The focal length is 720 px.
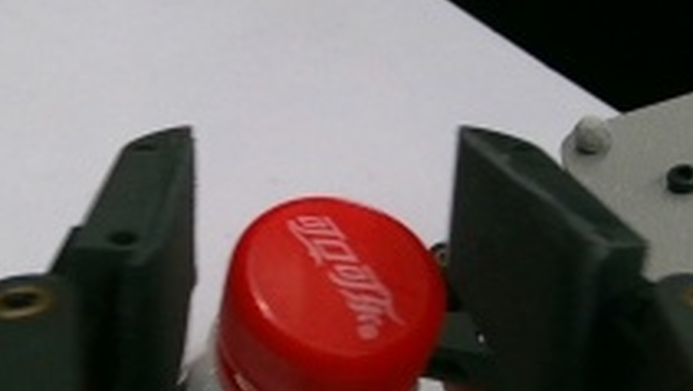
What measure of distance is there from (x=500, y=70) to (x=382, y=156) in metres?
0.141

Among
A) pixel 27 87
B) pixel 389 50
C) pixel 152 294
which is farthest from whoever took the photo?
pixel 389 50

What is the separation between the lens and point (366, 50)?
0.495m

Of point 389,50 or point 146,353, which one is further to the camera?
point 389,50

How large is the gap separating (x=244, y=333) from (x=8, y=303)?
0.112 ft

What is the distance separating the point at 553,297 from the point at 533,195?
0.52 inches

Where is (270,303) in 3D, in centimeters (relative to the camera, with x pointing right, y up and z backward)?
(-1.0, -1.5, -9.6)

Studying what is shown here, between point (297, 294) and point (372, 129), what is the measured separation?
0.348m

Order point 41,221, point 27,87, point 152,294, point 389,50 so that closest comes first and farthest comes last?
point 152,294 < point 41,221 < point 27,87 < point 389,50

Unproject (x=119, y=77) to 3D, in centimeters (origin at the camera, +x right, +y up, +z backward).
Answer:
(-13.7, 7.1, -41.7)

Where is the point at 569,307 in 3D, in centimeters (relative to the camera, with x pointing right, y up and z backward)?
(2.5, -1.3, -8.4)

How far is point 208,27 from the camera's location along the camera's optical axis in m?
0.470

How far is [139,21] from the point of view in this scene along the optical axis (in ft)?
1.504

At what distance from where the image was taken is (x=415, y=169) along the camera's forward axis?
42.5 cm

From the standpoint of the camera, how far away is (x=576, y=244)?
0.083m

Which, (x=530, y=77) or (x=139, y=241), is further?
(x=530, y=77)

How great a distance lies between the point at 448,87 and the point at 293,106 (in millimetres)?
114

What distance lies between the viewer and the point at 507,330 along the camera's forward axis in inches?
3.78

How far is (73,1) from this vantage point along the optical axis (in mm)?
456

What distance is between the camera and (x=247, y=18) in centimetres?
48.9

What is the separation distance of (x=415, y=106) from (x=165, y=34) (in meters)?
0.169

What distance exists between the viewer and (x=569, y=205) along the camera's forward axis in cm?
8.8
